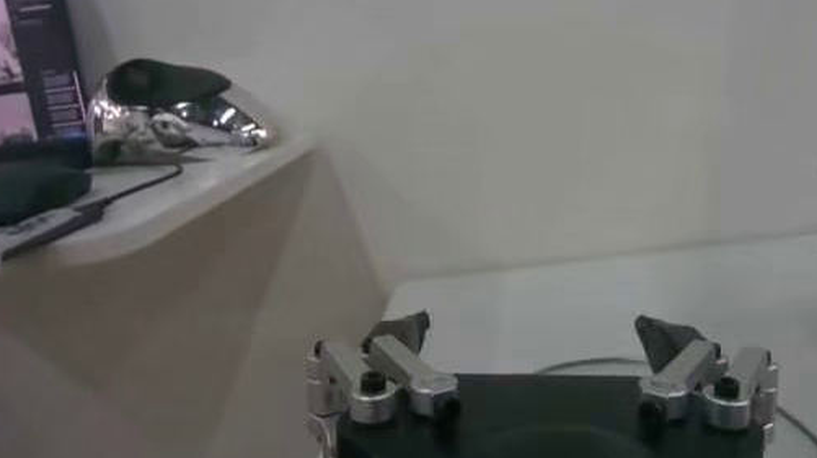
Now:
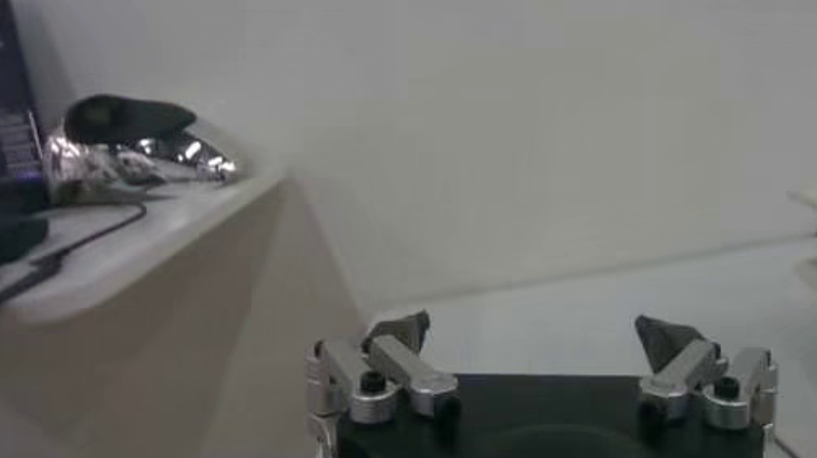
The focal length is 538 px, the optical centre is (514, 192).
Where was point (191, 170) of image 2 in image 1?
[225, 135]
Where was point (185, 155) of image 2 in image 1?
[219, 120]
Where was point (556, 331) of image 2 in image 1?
[576, 309]
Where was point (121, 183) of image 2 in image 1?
[158, 144]
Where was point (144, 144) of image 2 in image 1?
[181, 107]
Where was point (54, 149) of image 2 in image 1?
[97, 111]
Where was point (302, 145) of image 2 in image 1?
[332, 116]
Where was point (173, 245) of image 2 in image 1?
[207, 201]
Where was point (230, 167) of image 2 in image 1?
[262, 133]
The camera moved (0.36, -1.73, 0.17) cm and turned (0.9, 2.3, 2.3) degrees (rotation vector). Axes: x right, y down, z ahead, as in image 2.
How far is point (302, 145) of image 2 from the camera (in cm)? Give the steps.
Match in image 1: (332, 116)
Lens distortion: small
Corrected for the turn = (332, 116) rotated by (-0.9, -2.3, -2.3) degrees = (305, 131)
Shift in y = 131 - 145 = -14 px
Pixels from centre = 131 - 192 = -61 px
Depth = (focal length × move down - pixels from centre × move ahead) / shift = (538 × (-1.73) - (-61) × 0.17) / (-14) = (-930.74 - (-10.37)) / (-14) = -920.37 / (-14) = 65.7 cm
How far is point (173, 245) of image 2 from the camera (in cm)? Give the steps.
Match in image 1: (207, 201)
Lens distortion: small
Corrected for the turn = (207, 201) rotated by (-0.9, -2.3, -2.3) degrees = (178, 223)
Shift in y = 223 - 245 = -22 px
Pixels from centre = 223 - 192 = 31 px
Depth = (focal length × move down - pixels from centre × move ahead) / shift = (538 × (-1.73) - 31 × 0.17) / (-22) = (-930.74 - 5.27) / (-22) = -936.01 / (-22) = 42.5 cm
